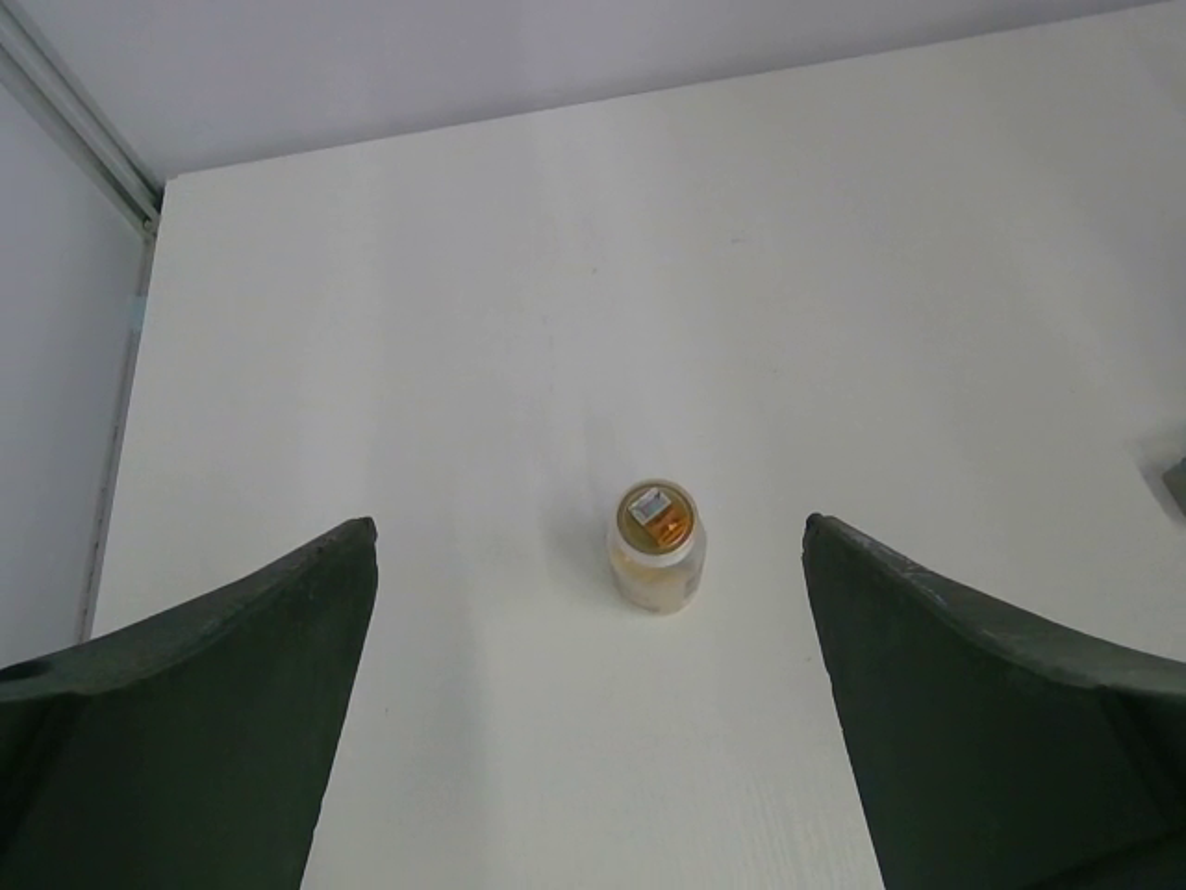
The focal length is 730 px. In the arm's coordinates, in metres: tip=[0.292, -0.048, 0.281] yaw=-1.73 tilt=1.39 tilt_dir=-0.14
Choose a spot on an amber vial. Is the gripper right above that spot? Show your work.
Amber vial: pixel (656, 529)
Going straight down, the gripper lands at: (641, 729)
Gap right in the image ≈ 0.014 m
Gap up in the image ≈ 0.073 m
Image right, in the arm's axes = (cos(yaw), sin(yaw)) = (cos(-1.73), sin(-1.73)) = (-0.159, -0.987)
Image up, in the arm's axes = (-sin(yaw), cos(yaw)) = (0.987, -0.159)
Move = gap right × image right + gap up × image up = 0.014 × (-0.159, -0.987) + 0.073 × (0.987, -0.159) = (0.070, -0.025) m
Goal = tip + move = (0.292, -0.048) + (0.070, -0.025) = (0.362, -0.073) m
Distance to move = √(0.070² + (-0.025)²) = 0.074 m
Lined up (within 0.02 m)? 0.074 ≥ 0.02, so no
